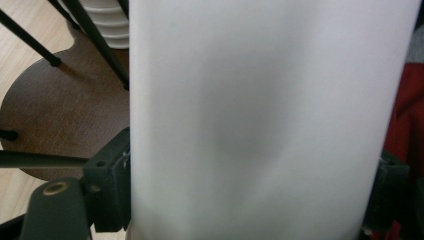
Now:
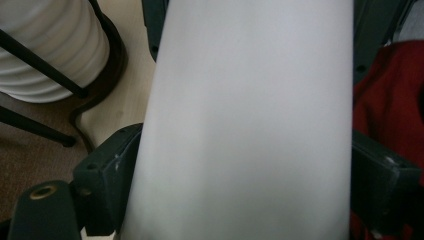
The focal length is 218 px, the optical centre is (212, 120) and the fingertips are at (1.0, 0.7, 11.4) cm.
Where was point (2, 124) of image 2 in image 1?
[79, 60]
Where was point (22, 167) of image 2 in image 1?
[89, 98]
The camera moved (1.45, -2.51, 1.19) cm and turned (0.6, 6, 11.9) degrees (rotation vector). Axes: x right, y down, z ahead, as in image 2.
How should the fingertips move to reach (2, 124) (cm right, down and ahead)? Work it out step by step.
Same point in image 1: (79, 60)
Lens distortion: small
Without the rotation = (79, 60) rotated by (-0.6, -6, -11.9) degrees = (36, 91)
Disparity in x = 36 - 2 = 34 px
Pixels from centre = 36 - 212 = -176 px
Depth = (focal length × move right - pixels from centre × move ahead) / disparity = (218 × 1.45 - (-176) × 1.19) / 34 = (316.1 - (-209.44)) / 34 = 525.54 / 34 = 15.5 cm
Right of the camera ≈ -15.1 cm
Down from the camera ≈ 0.3 cm
Offset = (right, down, depth) - fingertips = (-15.1, 0.3, 15.5) - (1.0, 0.7, 11.4) = (-16.1, -0.4, 4.1) cm
If I closed now, would that point be between the fingertips? no
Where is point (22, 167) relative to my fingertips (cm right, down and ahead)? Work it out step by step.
Same point in image 1: (89, 98)
Lens distortion: small
Without the rotation = (89, 98) rotated by (-0.6, -6, -11.9) degrees = (55, 129)
Disparity in y = 129 - 167 = -38 px
Pixels from centre = 129 - 120 = 9 px
Depth = (focal length × move down - pixels from centre × move ahead) / disparity = (218 × (-2.51) - 9 × 1.19) / (-38) = (-547.18 - 10.71) / (-38) = -557.89 / (-38) = 14.7 cm
Right of the camera ≈ -13.0 cm
Down from the camera ≈ 3.2 cm
Offset = (right, down, depth) - fingertips = (-13.0, 3.2, 14.7) - (1.0, 0.7, 11.4) = (-14.0, 2.5, 3.3) cm
If I closed now, would that point be between the fingertips? no
